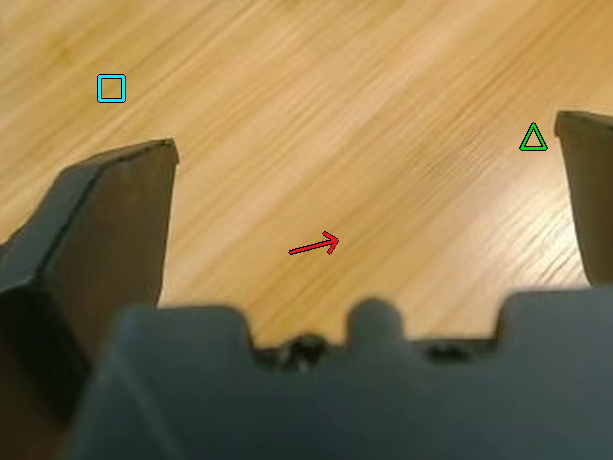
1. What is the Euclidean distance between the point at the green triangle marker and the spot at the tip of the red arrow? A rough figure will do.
4 inches or so.
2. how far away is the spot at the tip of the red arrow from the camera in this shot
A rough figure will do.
About 11 inches.
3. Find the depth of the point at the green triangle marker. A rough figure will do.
Roughly 11 inches from the viewpoint.
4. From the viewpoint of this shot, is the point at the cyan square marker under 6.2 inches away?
no
